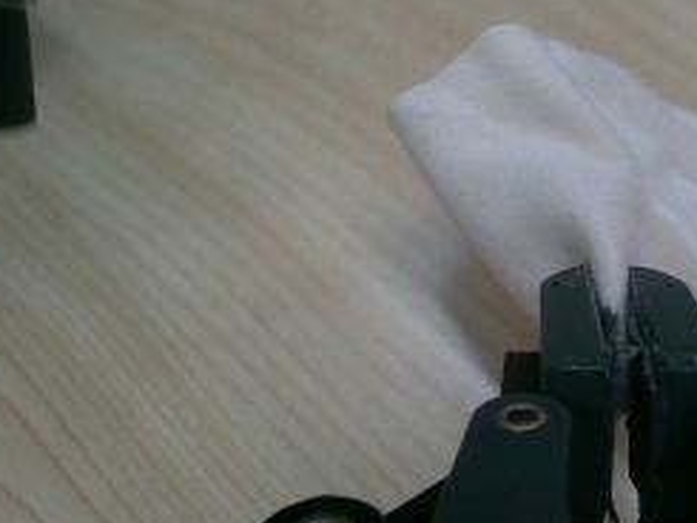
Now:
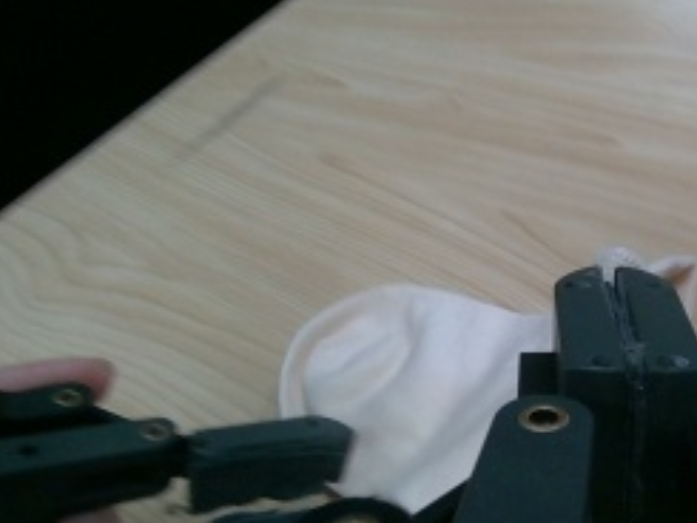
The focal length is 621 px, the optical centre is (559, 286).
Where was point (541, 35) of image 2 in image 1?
out of view
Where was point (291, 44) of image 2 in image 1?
out of view
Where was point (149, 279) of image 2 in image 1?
[269, 23]
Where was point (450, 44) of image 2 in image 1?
out of view
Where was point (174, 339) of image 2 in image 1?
[309, 118]
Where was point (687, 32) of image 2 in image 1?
out of view
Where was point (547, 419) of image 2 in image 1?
on the gripper
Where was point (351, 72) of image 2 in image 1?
out of view
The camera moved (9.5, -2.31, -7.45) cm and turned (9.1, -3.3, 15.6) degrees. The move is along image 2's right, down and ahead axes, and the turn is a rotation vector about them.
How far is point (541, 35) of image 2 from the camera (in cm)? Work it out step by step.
Match in image 1: out of view, so can't triangulate
Estimated depth ~ 35.5 cm
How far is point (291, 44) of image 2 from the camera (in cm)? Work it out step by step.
Match in image 1: out of view, so can't triangulate
Estimated depth ~ 40.6 cm
